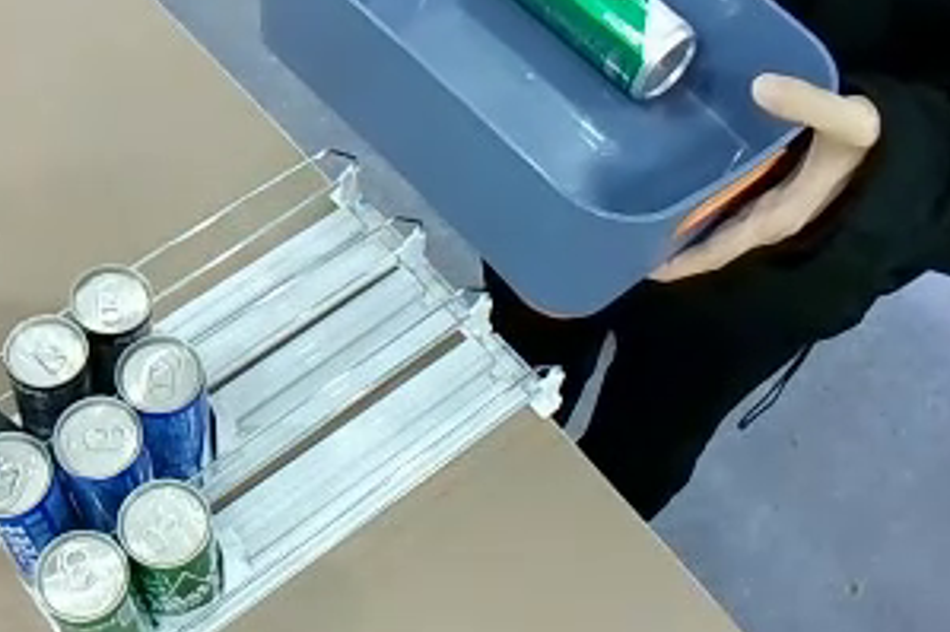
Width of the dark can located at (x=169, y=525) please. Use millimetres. Maybe 45 mm.
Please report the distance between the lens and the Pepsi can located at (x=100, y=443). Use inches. 25.2 in, roughly.
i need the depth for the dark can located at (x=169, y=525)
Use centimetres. Depth: 61.9 cm.
